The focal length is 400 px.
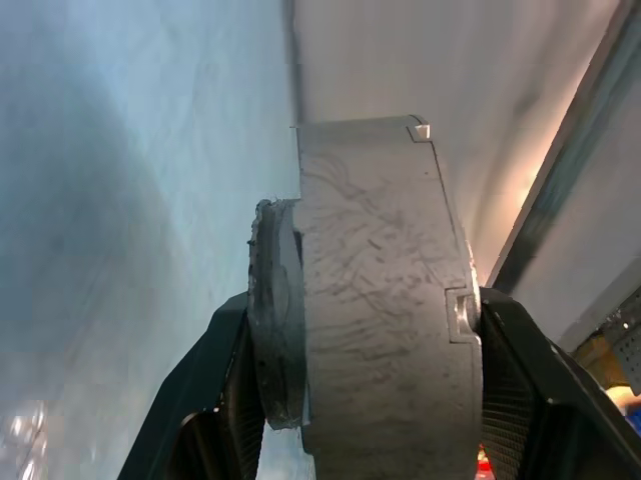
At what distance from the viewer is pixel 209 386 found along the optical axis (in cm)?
6.5

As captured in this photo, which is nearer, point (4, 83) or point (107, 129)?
point (4, 83)

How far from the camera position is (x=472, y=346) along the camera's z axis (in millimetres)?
70

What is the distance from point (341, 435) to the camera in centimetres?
6.9

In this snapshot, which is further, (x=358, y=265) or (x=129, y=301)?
(x=129, y=301)

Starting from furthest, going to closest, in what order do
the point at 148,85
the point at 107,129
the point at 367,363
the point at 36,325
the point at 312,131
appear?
the point at 148,85 > the point at 107,129 > the point at 36,325 > the point at 312,131 > the point at 367,363

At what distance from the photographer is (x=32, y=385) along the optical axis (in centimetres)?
12.0

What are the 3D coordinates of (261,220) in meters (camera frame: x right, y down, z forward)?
(-0.013, -0.005, 0.089)

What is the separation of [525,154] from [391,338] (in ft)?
2.86

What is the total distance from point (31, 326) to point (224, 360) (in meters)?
0.09

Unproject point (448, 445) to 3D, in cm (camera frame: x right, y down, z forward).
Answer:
(2.3, 3.7, 7.1)

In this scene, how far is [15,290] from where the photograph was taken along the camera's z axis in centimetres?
11.4

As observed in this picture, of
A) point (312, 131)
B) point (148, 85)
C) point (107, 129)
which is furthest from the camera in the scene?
point (148, 85)

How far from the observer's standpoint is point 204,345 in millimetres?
73

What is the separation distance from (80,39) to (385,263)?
5.82 inches

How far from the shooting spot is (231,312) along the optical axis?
0.08m

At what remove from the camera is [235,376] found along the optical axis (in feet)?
0.23

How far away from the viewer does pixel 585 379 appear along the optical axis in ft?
0.21

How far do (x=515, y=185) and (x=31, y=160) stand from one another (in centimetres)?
88.7

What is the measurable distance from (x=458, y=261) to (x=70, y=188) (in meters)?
0.13

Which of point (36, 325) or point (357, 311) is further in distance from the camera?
point (36, 325)

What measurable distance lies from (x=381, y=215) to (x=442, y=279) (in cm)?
1.7

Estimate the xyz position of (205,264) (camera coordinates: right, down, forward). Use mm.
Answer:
(-77, 15, 264)
